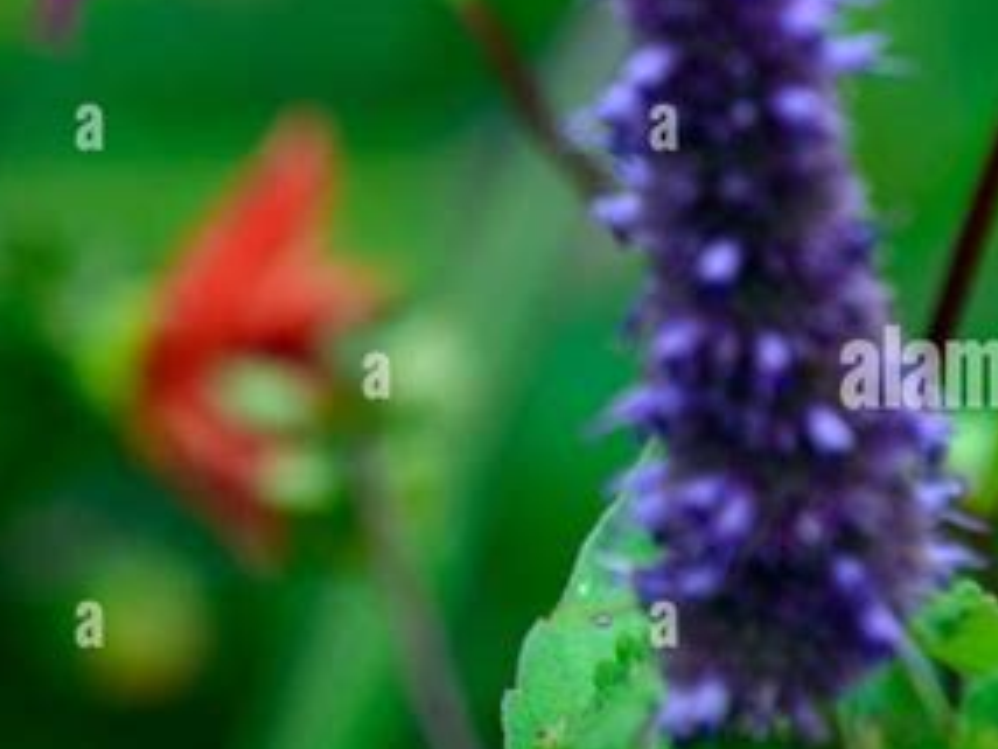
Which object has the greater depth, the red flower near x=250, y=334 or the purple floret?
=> The red flower.
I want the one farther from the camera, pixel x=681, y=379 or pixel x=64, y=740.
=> Pixel x=64, y=740.
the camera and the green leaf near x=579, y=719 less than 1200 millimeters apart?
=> Yes.
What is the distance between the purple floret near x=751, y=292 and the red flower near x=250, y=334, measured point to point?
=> 316 millimeters.
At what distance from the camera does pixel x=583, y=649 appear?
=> 502 millimeters.
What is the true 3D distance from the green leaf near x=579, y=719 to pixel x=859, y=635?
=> 37 millimeters.
